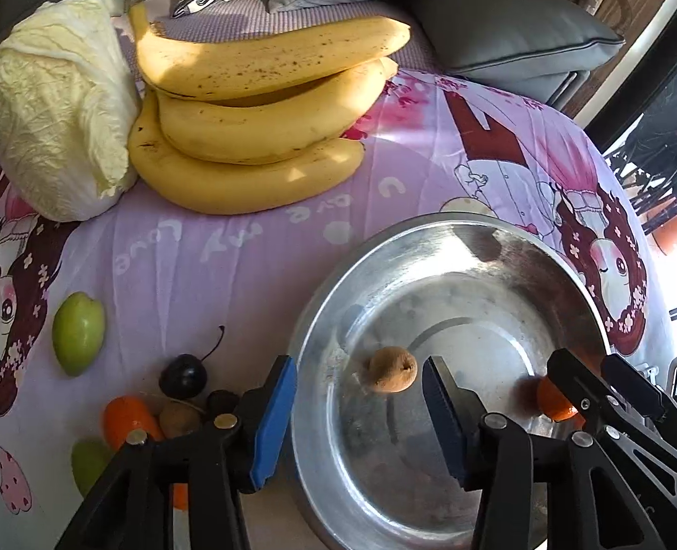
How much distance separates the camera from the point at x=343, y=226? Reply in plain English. The camera is separated from the point at x=343, y=226 by 0.20 m.
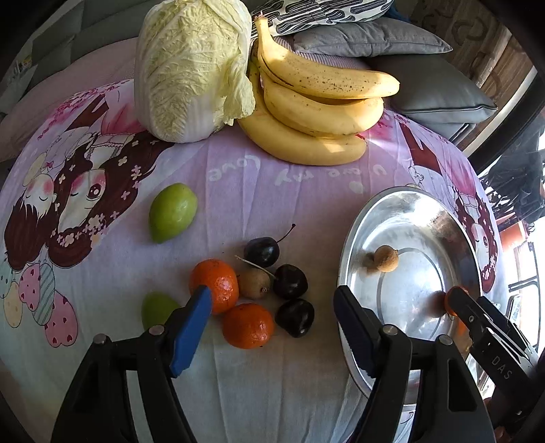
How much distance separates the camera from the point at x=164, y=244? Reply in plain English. The camera is separated from the point at x=164, y=244 by 0.17 m.
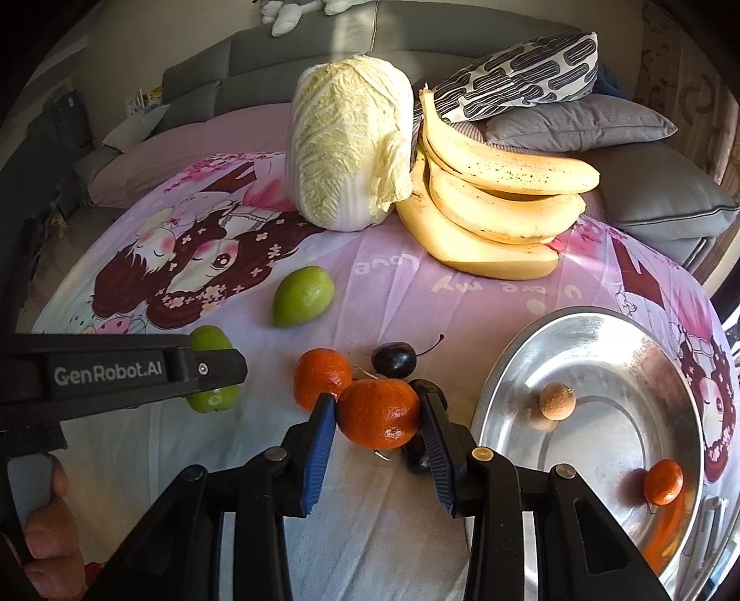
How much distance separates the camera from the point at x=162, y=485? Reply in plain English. The camera is separated from the point at x=162, y=485 by 0.13 m.
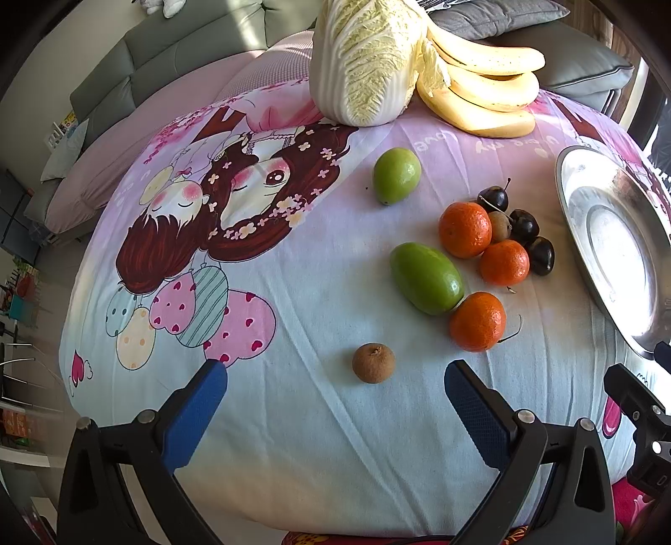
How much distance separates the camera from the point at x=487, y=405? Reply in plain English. The camera is separated from the point at x=487, y=405 by 0.07 m.
